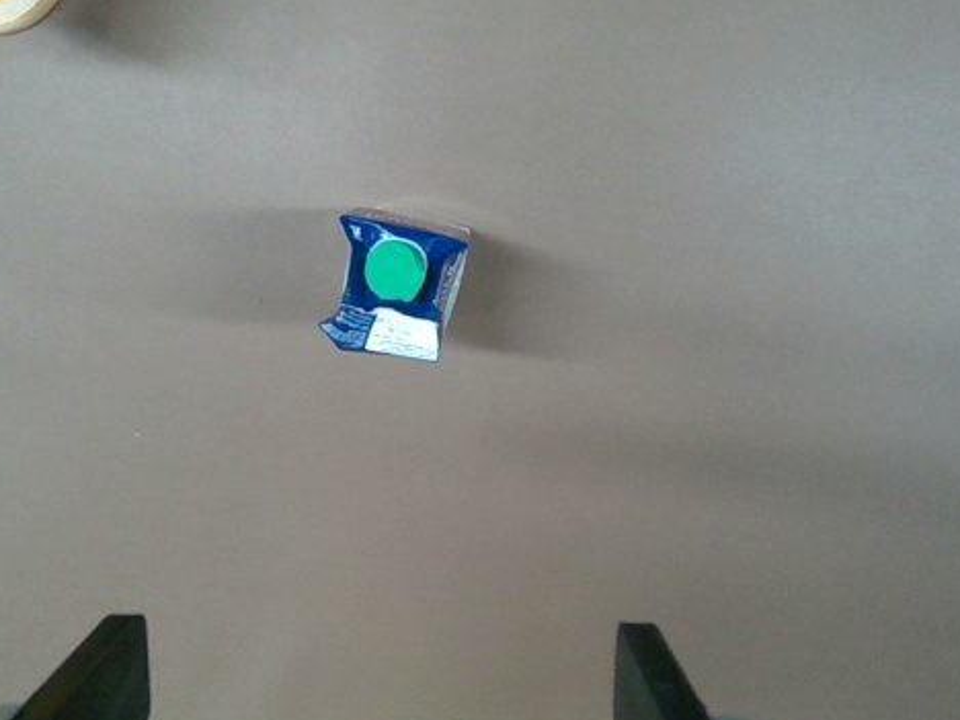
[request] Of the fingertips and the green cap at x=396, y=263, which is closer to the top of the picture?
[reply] the green cap at x=396, y=263
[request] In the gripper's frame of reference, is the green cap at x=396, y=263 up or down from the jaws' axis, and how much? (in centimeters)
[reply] 9.3 centimeters up
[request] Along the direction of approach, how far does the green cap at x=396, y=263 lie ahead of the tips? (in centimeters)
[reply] 26.6 centimeters
